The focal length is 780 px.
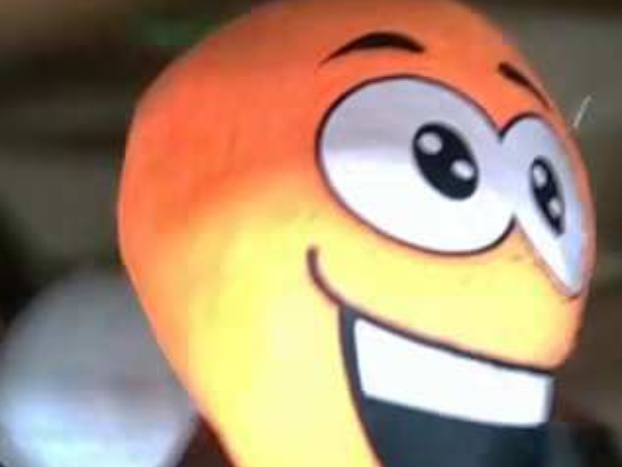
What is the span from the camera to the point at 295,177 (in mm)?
71

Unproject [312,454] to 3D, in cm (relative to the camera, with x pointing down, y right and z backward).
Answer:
(1.9, 0.0, -6.6)

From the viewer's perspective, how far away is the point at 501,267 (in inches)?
2.81

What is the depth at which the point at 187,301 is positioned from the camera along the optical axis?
0.254 ft

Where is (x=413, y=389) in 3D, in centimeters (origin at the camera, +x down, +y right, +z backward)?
(1.4, 0.9, -6.6)

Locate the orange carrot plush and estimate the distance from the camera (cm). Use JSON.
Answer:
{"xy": [363, 385], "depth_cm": 6.6}

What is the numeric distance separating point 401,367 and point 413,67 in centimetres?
3.3

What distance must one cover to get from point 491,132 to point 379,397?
0.104 ft

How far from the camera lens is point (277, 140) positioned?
2.91 inches

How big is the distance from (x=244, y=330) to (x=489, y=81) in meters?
0.039

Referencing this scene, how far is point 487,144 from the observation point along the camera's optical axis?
3.15 inches

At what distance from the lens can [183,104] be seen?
0.080m

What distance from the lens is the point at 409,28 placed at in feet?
0.284

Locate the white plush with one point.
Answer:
[79,397]

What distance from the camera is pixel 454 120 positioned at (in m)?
0.078
